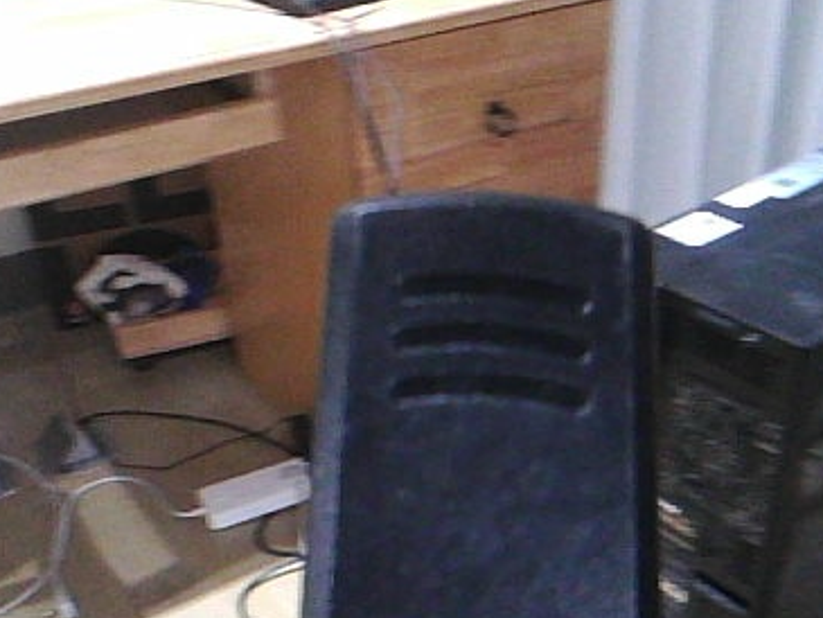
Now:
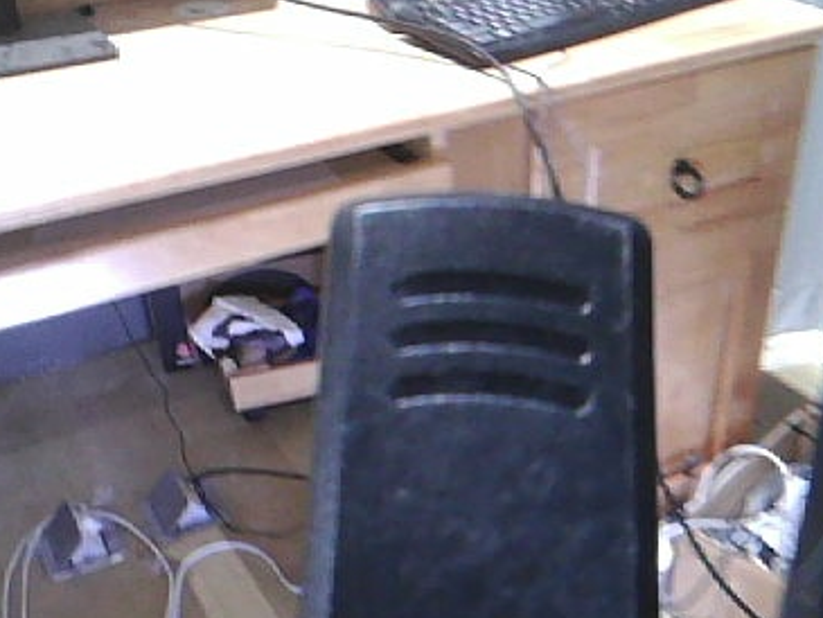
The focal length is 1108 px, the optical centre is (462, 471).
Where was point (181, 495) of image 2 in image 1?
[71, 436]
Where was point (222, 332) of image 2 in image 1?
[108, 287]
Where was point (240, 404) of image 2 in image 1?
[126, 354]
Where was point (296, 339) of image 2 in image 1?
[181, 291]
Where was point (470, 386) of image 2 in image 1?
moved
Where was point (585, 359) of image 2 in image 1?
moved
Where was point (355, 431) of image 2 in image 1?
moved
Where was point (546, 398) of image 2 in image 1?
moved
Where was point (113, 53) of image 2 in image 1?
out of view
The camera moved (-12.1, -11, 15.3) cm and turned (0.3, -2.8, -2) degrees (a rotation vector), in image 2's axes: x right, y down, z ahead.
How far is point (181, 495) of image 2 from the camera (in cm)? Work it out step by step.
In image 1: (71, 436)
Lens distortion: small
With the camera's turn undone = (71, 436) rotated by (-0.3, 2.8, 2) degrees = (132, 430)
Parallax in y = 430 - 495 = -65 px
Pixels from centre = 430 - 471 = -41 px
Depth = (focal length · move down - pixels from centre · move ahead) / parallax = (1108 · (-11) - (-41) · 15.3) / (-65) = (-12188 - (-627.3)) / (-65) = -11560.7 / (-65) = 177.9 cm
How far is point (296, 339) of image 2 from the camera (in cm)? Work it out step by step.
In image 1: (181, 291)
Lens distortion: small
With the camera's turn undone = (181, 291) rotated by (-0.3, 2.8, 2) degrees = (244, 290)
Parallax in x = 244 - 296 = -52 px
Pixels from centre = 244 - 462 = -218 px
Depth = (focal length · move right - pixels from centre · move ahead) / parallax = (1108 · (-12.1) - (-218) · 15.3) / (-52) = (-13406.8 - (-3335.4)) / (-52) = -10071.4 / (-52) = 193.7 cm
